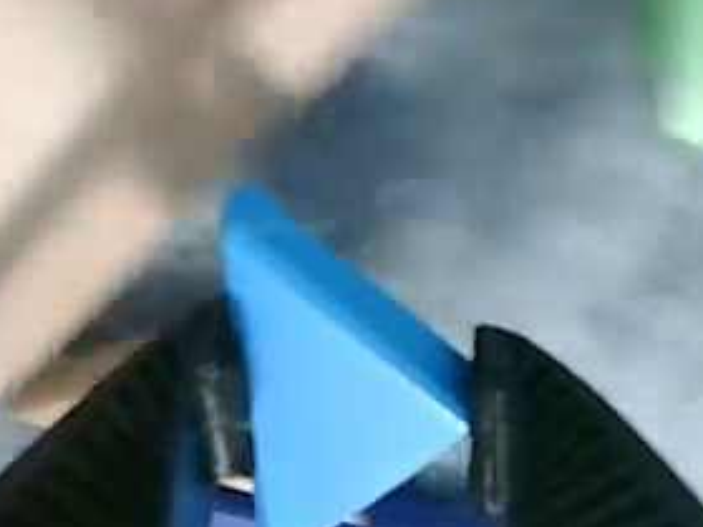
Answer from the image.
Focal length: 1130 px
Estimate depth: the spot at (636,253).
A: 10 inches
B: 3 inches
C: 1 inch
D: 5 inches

D: 5 inches

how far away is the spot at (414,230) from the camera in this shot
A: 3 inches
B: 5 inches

B: 5 inches

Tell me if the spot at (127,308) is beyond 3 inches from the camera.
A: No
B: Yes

B: Yes

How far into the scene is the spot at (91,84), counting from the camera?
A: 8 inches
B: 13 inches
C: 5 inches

C: 5 inches

